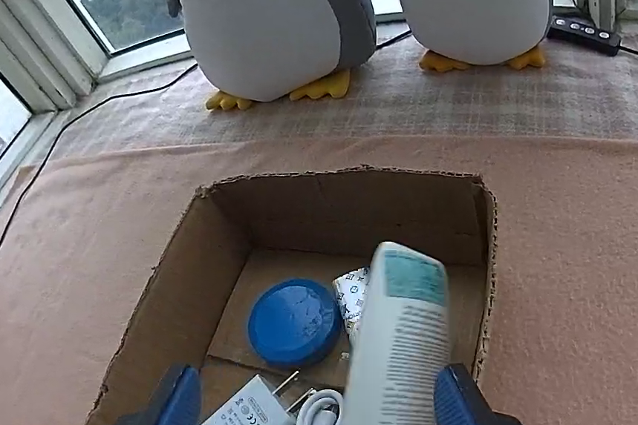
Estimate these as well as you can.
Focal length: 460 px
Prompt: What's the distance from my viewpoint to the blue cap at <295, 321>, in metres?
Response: 0.234 metres

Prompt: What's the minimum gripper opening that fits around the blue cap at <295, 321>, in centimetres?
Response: 4.9 centimetres

